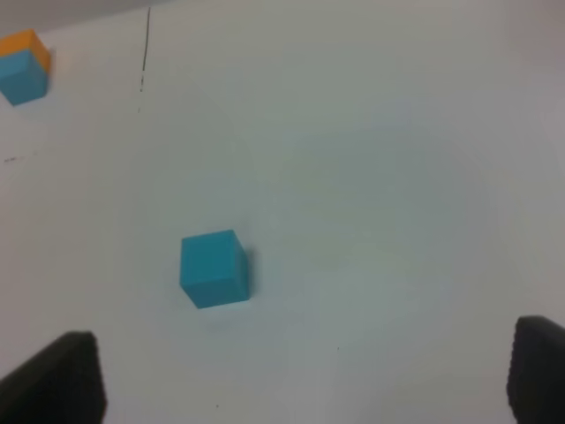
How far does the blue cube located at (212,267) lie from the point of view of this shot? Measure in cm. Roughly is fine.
39
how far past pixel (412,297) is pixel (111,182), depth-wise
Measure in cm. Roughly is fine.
13
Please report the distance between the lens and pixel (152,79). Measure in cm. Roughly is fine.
62
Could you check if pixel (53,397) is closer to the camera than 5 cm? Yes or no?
no
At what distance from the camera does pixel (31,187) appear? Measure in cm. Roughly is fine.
53
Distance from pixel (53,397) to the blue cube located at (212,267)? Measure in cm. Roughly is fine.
29
